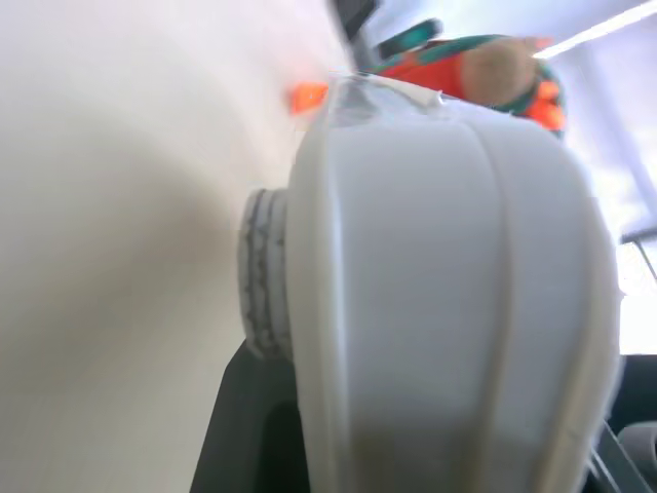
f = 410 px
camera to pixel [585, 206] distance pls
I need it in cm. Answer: roughly 5.5 centimeters
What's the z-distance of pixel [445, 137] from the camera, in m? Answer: roughly 0.061 meters
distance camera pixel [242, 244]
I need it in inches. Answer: roughly 2.4 inches
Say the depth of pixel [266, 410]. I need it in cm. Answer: roughly 6.1 centimeters
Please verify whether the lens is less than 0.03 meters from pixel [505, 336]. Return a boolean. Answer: false
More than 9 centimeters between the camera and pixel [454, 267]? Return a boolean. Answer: false
